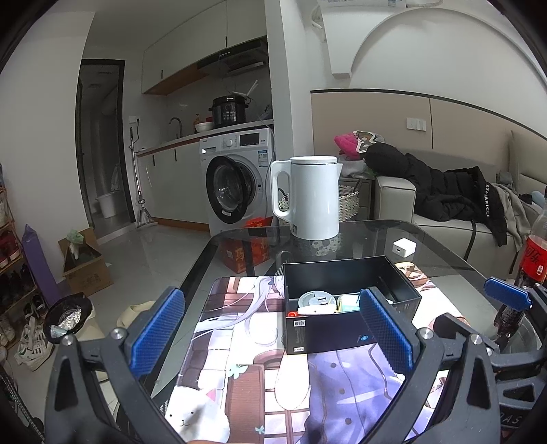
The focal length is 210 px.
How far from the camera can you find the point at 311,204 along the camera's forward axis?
546mm

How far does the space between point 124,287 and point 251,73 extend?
2.13 meters

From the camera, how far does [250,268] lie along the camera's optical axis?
0.46 m

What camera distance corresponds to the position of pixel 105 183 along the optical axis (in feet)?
9.08

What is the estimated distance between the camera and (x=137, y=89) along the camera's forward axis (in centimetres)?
176.9

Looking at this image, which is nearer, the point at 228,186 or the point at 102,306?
the point at 102,306

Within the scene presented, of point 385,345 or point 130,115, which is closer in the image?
point 385,345

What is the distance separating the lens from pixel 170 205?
2031mm

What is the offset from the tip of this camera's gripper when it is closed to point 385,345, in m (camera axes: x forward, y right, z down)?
(-0.057, 0.051, 0.019)

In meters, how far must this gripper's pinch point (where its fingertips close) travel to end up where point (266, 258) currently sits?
0.37

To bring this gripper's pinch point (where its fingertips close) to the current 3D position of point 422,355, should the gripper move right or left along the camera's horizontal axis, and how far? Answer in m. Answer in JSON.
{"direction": "right", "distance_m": 0.054}

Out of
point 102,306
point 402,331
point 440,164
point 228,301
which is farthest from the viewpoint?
point 440,164

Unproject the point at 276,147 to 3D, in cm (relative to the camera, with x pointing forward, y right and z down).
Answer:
(127.5, 2.6, -51.0)

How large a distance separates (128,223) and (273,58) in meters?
2.32

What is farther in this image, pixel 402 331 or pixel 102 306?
pixel 102 306

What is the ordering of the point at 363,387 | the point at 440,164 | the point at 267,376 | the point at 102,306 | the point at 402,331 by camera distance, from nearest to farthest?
the point at 402,331 → the point at 363,387 → the point at 267,376 → the point at 102,306 → the point at 440,164

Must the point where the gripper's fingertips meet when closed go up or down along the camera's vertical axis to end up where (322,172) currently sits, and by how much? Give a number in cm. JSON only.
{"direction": "up", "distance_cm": 17.3}

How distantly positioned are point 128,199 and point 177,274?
149.8 cm

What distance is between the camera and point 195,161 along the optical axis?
1.67 m

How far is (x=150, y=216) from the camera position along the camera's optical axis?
222.8 centimetres

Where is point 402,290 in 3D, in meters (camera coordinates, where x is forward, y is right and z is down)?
(0.243, 0.182, 0.089)

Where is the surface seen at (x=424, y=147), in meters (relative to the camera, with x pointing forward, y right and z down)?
(1.257, 1.216, -0.636)

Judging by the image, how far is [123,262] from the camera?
1375 millimetres

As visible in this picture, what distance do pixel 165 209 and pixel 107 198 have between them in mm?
1630

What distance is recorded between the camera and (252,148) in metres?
1.30

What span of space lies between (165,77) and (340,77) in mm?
1786

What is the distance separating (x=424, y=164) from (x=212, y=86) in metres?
2.15
